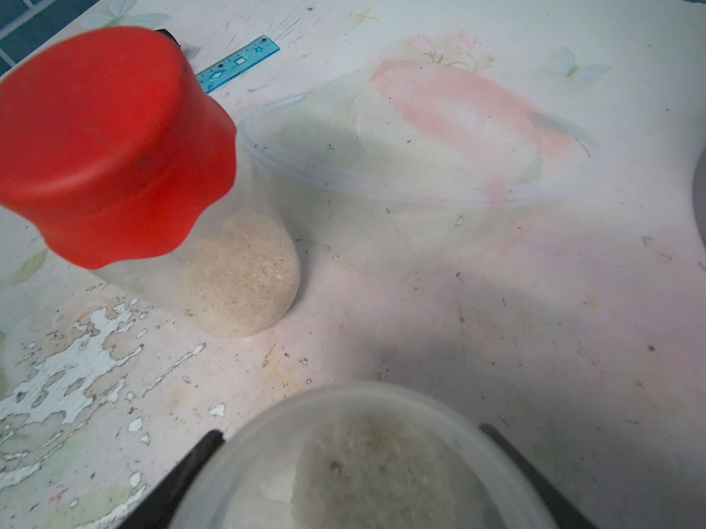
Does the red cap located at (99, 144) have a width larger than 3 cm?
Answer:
yep
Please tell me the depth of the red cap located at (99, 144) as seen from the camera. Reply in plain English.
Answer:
The camera is 7.8 cm from the red cap located at (99, 144).
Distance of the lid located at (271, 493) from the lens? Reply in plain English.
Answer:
About 7.9 cm.
